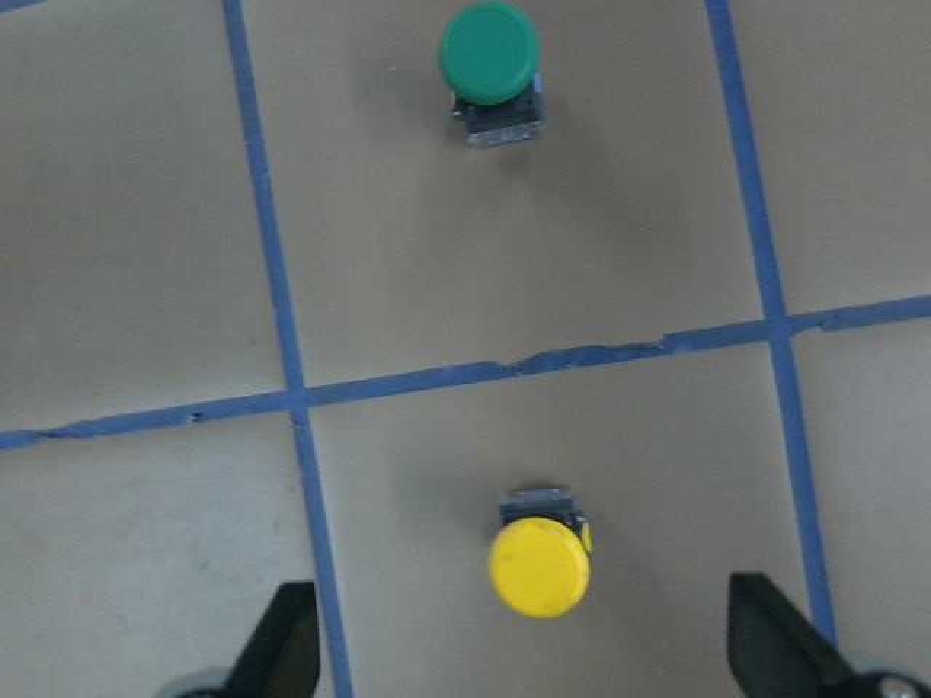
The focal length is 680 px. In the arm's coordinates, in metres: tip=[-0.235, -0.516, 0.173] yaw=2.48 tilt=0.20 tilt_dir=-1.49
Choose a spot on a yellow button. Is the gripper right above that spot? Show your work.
Yellow button: pixel (538, 563)
Where the gripper would land: (543, 479)
Error right in the image ~ 0.000 m
Error up in the image ~ -0.019 m
Image right, in the arm's axes = (cos(yaw), sin(yaw)) = (cos(2.48), sin(2.48)) = (-0.789, 0.614)
Image up, in the arm's axes = (-sin(yaw), cos(yaw)) = (-0.614, -0.789)
Move = error right * image right + error up * image up = 0.000 * (-0.789, 0.614) + (-0.019) * (-0.614, -0.789) = (0.012, 0.015) m
Goal = tip + move = (-0.235, -0.516) + (0.012, 0.015) = (-0.223, -0.501) m
Distance to move = sqrt(0.012**2 + 0.015**2) = 0.019 m
Lined up (within 0.02 m)? 0.019 < 0.02, so yes
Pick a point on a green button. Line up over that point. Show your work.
Green button: pixel (489, 54)
Where the gripper would land: (543, 479)
Error right in the image ~ -0.013 m
Error up in the image ~ 0.171 m
Image right, in the arm's axes = (cos(yaw), sin(yaw)) = (cos(2.48), sin(2.48)) = (-0.789, 0.614)
Image up, in the arm's axes = (-sin(yaw), cos(yaw)) = (-0.614, -0.789)
Move = error right * image right + error up * image up = -0.013 * (-0.789, 0.614) + 0.171 * (-0.614, -0.789) = (-0.095, -0.143) m
Goal = tip + move = (-0.235, -0.516) + (-0.095, -0.143) = (-0.330, -0.659) m
Distance to move = sqrt((-0.095)**2 + (-0.143)**2) = 0.172 m
Lined up to begin with (within 0.02 m)? 0.172 >= 0.02, so no
